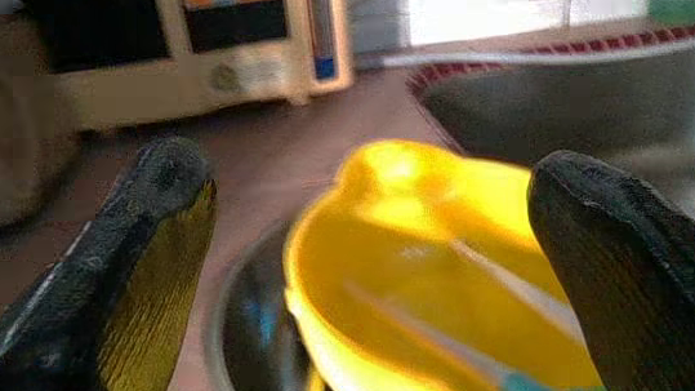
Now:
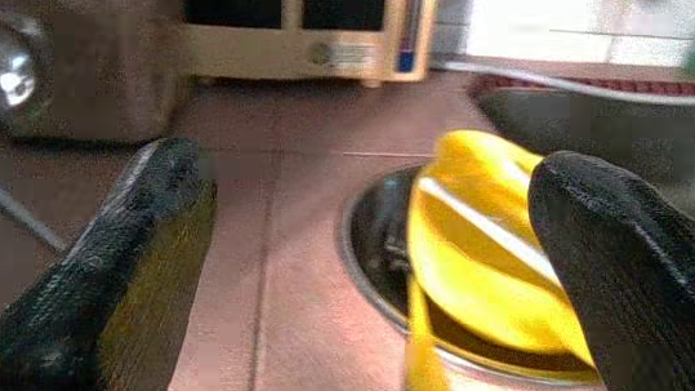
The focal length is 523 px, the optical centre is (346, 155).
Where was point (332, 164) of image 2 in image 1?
[242, 209]
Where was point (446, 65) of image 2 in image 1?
[385, 62]
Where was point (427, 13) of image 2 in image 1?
[337, 7]
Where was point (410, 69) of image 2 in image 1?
[334, 75]
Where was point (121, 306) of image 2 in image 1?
on the gripper
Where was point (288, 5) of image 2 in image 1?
[170, 30]
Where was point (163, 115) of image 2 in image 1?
[30, 190]
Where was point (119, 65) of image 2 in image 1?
out of view
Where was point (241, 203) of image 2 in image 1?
hidden
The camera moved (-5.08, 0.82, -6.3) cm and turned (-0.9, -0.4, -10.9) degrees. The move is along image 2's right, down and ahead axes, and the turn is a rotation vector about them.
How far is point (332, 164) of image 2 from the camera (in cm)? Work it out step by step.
Same point in image 1: (242, 209)
Lens distortion: small
Corrected for the turn = (242, 209) rotated by (0.9, 0.4, 10.9) degrees = (238, 180)
Disparity in x = 238 - 332 = -94 px
Pixels from centre = 238 - 346 = -108 px
Depth = (focal length * move right - pixels from centre * move ahead) / disparity = (523 * (-5.08) - (-108) * (-6.3)) / (-94) = (-2656.84 - 680.4) / (-94) = -3337.24 / (-94) = 35.5 cm
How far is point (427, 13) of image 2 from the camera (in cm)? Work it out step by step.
Same point in image 1: (337, 7)
Lens distortion: small
Corrected for the turn = (337, 7) rotated by (0.9, 0.4, 10.9) degrees = (370, -1)
Disparity in x = 370 - 427 = -57 px
Pixels from centre = 370 - 346 = 24 px
Depth = (focal length * move right - pixels from centre * move ahead) / disparity = (523 * (-5.08) - 24 * (-6.3)) / (-57) = (-2656.84 - (-151.2)) / (-57) = -2505.64 / (-57) = 44.0 cm
